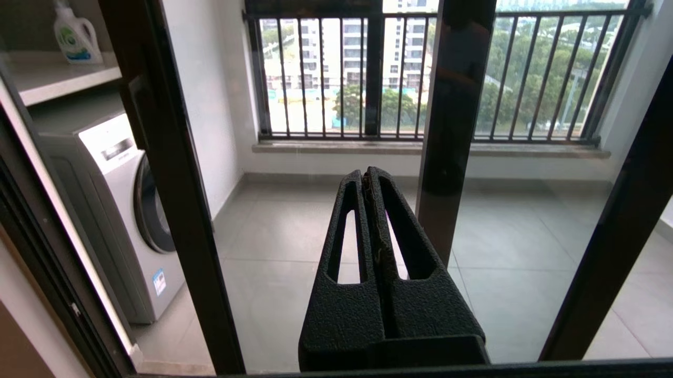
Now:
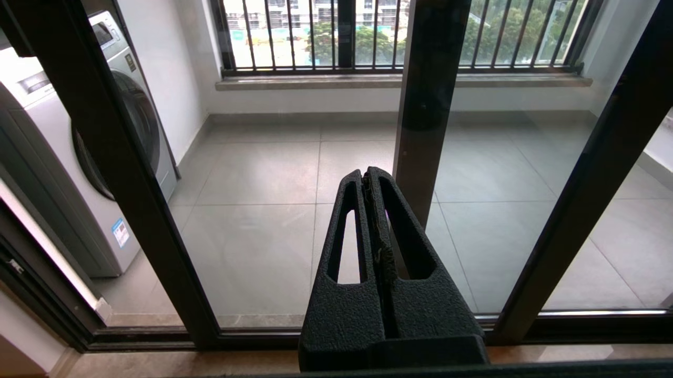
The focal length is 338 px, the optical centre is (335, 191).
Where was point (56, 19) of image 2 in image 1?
[155, 113]
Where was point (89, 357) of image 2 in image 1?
out of view
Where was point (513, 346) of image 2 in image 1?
out of view
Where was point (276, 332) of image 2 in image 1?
out of view
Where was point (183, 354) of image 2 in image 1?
out of view
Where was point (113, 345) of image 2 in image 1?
out of view
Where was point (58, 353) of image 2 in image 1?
out of view
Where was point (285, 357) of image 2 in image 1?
out of view
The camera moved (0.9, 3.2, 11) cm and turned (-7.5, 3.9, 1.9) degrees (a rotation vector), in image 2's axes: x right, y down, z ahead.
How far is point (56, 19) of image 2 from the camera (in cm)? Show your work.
In image 1: (155, 113)
Lens distortion: small
Corrected for the turn = (155, 113) rotated by (7.5, -3.9, -1.9) degrees = (113, 67)
Shift in x = 113 - 56 = 57 px
Pixels from centre = 113 - 335 = -222 px
Depth = (focal length * move right - pixels from centre * move ahead) / shift = (338 * 0.9 - (-222) * 11) / 57 = (304.2 - (-2442)) / 57 = 2746.2 / 57 = 48.2 cm
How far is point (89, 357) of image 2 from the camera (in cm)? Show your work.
In image 1: out of view, so can't triangulate
Estimated depth ~ 104.7 cm
